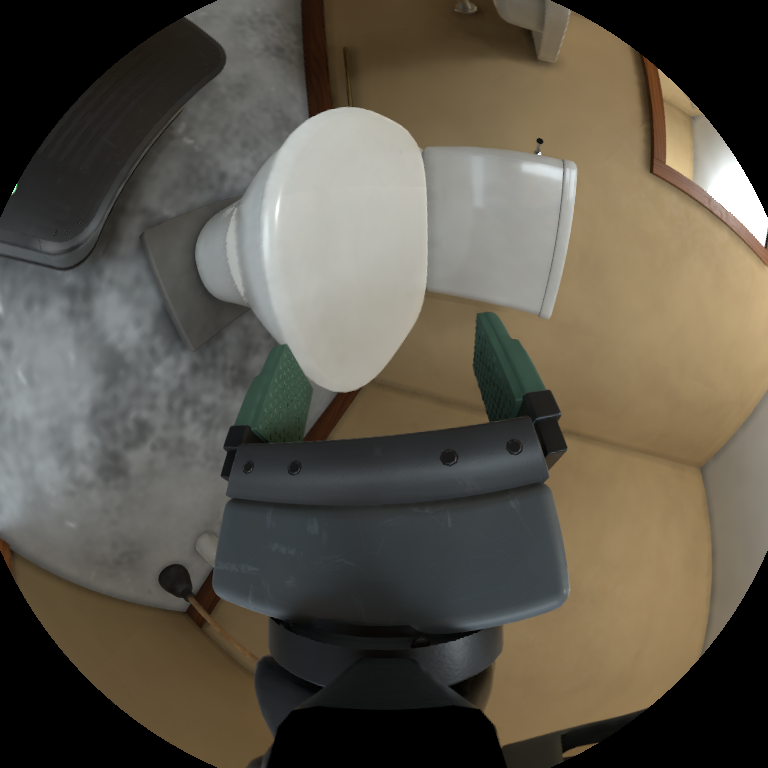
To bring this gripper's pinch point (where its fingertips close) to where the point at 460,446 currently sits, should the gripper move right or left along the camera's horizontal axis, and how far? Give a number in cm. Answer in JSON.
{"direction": "right", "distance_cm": 2.0}

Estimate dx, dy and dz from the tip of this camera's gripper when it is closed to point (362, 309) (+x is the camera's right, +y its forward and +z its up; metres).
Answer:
(-0.028, 0.190, 0.082)

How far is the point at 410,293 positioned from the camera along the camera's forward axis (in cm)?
47.7

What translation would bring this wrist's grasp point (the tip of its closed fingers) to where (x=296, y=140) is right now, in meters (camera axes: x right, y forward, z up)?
(-0.077, 0.008, 0.199)

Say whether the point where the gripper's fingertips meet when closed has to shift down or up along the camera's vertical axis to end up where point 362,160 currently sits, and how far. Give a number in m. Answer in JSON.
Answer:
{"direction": "up", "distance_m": 0.248}

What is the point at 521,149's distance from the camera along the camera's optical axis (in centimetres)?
42.2

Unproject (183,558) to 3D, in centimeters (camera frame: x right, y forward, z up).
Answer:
(-70.0, 52.8, -60.9)

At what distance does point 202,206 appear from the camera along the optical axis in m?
0.409

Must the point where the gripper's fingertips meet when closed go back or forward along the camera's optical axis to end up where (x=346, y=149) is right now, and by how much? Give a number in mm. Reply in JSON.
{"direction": "forward", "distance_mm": 55}

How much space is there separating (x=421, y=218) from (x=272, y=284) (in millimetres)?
385

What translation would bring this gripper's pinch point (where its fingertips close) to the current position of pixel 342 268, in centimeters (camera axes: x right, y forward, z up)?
(-4.6, 12.4, 11.2)

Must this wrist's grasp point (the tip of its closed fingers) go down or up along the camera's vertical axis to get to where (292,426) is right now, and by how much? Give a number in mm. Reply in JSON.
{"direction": "down", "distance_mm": 36}

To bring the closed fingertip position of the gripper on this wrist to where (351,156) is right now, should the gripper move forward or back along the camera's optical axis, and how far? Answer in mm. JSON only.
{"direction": "forward", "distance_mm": 66}

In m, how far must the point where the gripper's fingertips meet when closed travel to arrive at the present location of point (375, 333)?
0.255

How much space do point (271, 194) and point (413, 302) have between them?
15.44 inches

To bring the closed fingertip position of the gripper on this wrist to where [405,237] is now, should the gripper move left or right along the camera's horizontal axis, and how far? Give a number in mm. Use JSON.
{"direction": "right", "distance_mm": 37}

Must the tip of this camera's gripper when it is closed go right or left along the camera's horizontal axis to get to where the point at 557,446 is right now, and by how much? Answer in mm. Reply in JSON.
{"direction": "right", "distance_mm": 52}

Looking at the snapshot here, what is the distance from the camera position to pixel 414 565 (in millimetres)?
44

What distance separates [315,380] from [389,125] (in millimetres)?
390

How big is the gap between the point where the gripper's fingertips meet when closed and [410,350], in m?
1.023
